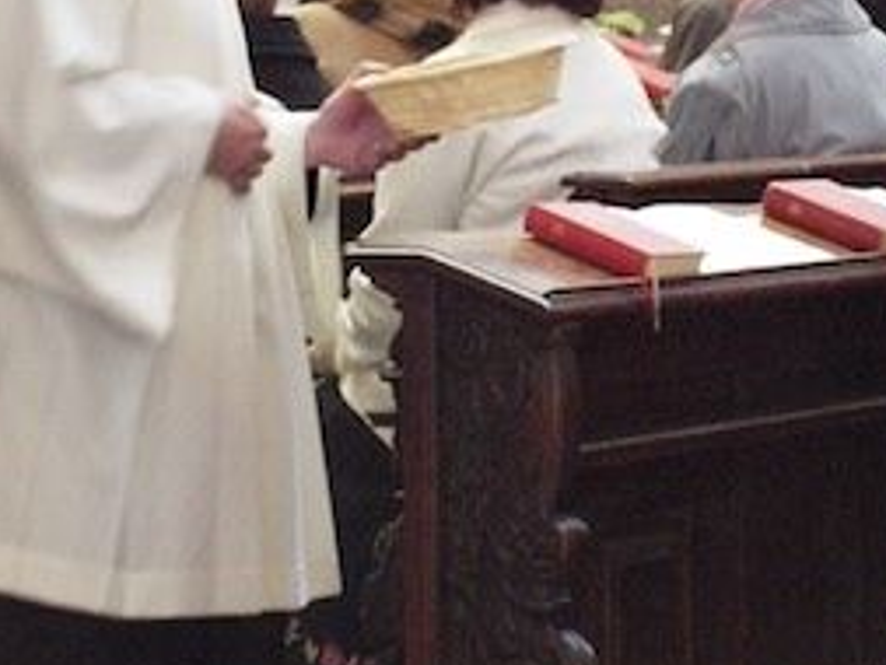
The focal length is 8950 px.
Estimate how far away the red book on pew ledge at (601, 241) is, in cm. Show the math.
Edges: (524, 218), (700, 268)
Actual size ≈ 21.3 cm
Apparent size = √((700 - 524)² + (268 - 218)²) = 183 px
Distance = focal length · actual size / apparent size = 8950 · 21.3 / 183 = 1041.7 cm
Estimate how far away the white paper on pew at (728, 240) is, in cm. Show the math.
Edges: (646, 208), (834, 260)
Actual size ≈ 23.8 cm
Apparent size = √((834 - 646)² + (260 - 208)²) = 195 px
Distance = focal length · actual size / apparent size = 8950 · 23.8 / 195 = 1092.4 cm
